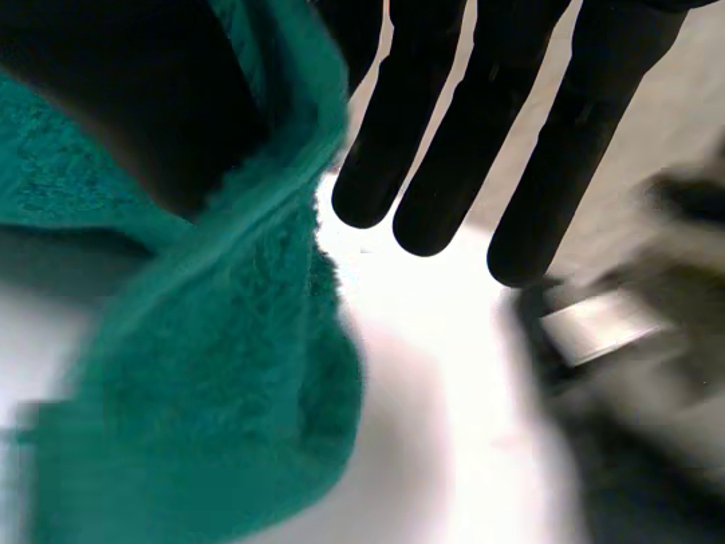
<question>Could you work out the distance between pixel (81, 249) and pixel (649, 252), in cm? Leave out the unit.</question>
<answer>27.9</answer>
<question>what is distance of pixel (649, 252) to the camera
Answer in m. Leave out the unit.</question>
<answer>0.276</answer>
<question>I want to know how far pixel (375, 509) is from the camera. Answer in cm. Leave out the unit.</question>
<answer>17.2</answer>
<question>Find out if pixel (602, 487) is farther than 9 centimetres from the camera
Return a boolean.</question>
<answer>True</answer>
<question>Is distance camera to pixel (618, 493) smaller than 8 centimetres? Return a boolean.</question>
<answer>False</answer>
